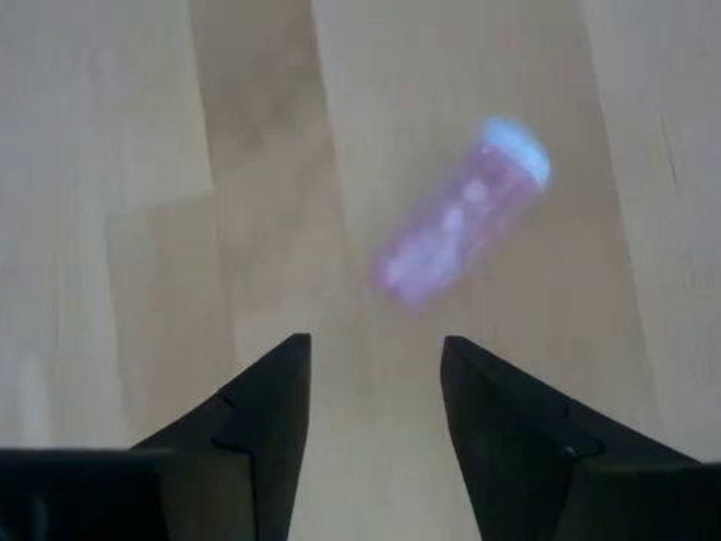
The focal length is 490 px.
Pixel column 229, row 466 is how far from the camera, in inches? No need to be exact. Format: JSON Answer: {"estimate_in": 2}
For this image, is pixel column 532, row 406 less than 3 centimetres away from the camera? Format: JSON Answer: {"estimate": false}
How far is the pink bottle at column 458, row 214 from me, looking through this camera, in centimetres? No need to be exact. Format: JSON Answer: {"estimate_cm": 17}
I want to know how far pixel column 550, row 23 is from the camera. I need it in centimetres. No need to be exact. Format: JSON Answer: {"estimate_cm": 17}
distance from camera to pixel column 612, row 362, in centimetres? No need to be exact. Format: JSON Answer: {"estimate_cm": 17}
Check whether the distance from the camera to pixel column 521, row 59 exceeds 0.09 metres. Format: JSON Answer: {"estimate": true}
